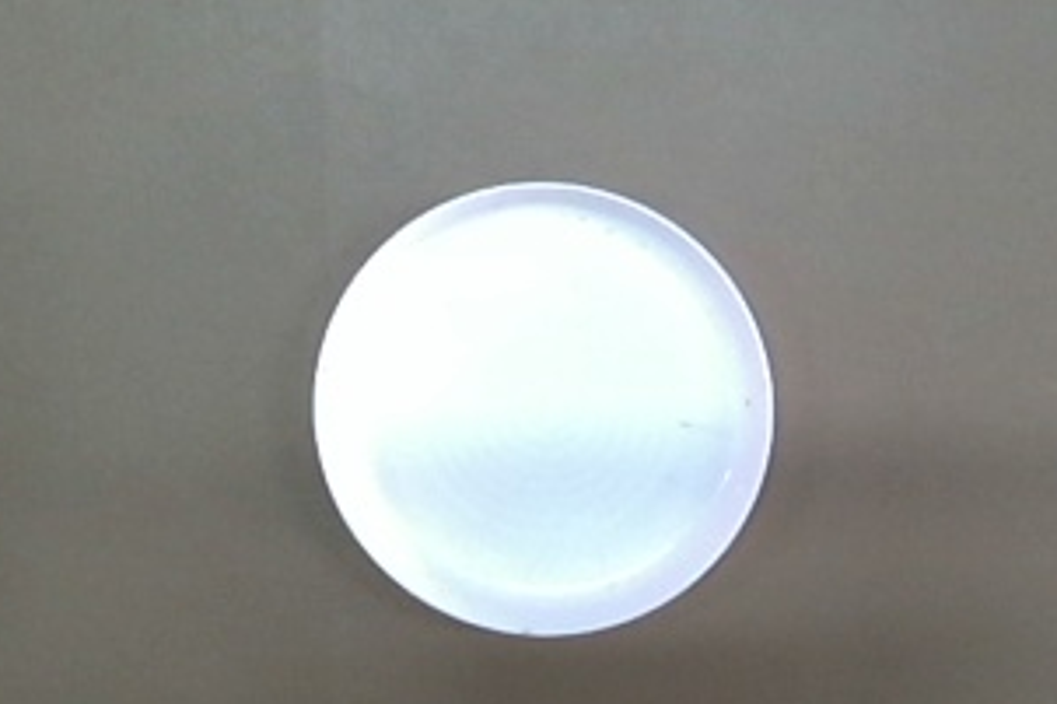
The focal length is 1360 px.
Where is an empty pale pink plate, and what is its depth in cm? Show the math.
Pixel: (547, 411)
Edges: (383, 248), (704, 570)
Span in the image = sqrt((704 - 383)^2 + (570 - 248)^2) = 455 px
Real span ≈ 18.4 cm
Distance = focal length * real span / span in the image = 1360 * 18.4 / 455 = 55.0 cm
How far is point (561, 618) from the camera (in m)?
0.570
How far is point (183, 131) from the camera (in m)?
0.539
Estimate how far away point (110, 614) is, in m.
0.584
